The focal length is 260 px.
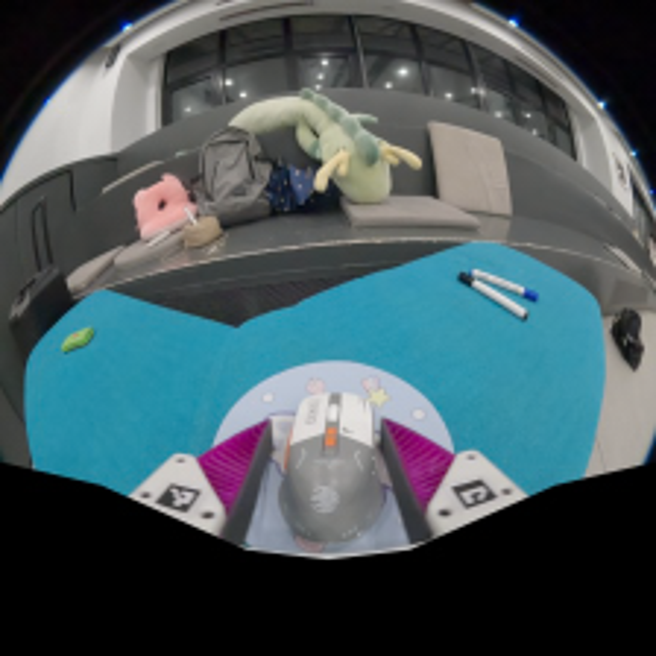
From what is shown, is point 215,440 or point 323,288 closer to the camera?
point 215,440

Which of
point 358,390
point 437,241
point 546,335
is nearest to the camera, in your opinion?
point 358,390

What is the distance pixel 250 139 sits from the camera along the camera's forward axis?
802 mm

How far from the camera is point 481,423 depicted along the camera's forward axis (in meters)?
0.19

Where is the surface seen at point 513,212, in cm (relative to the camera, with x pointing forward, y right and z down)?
(107.8, 108.4, -67.0)

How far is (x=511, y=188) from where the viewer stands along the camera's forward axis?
100.3cm

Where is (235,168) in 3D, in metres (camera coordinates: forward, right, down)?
(0.840, -0.374, -0.641)

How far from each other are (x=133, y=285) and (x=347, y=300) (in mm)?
683

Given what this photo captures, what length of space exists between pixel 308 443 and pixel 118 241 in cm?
157.9

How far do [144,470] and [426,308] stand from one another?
400 mm

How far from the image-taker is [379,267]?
2.171 ft

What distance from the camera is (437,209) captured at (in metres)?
0.83

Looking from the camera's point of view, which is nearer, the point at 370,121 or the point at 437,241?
the point at 437,241

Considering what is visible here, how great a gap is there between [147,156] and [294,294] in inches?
69.85

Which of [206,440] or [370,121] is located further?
[370,121]

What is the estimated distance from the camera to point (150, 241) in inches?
31.45

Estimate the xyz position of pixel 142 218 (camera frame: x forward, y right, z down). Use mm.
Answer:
(853, -854, -499)

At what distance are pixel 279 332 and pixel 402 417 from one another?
0.19 meters

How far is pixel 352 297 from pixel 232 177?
82.8cm

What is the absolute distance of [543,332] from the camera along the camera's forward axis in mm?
281

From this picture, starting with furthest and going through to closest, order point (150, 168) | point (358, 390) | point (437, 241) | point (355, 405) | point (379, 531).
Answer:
point (150, 168), point (437, 241), point (358, 390), point (355, 405), point (379, 531)

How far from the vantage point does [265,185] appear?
89.6 cm

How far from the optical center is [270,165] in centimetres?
88.9
